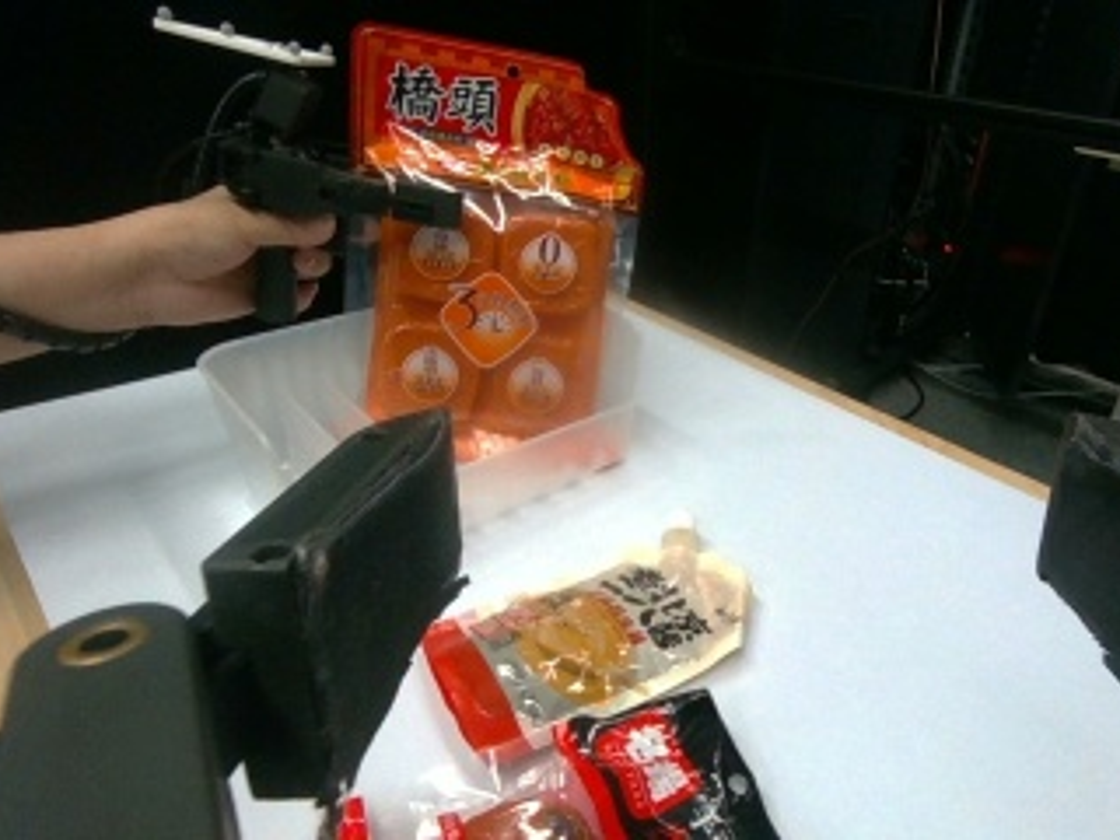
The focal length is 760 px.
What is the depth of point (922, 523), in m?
0.480
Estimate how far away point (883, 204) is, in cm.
158.0
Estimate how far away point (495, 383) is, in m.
0.496
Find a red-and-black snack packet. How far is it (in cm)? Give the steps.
Position in the image: (656, 761)
Endpoints: (593, 795), (744, 762)
Apparent span = sqrt((744 - 593)**2 + (795 - 762)**2) = 155 px
Physical span ~ 6.3 cm
Depth = focal length * physical span / apparent span = 760 * 6.3 / 155 = 30.9 cm
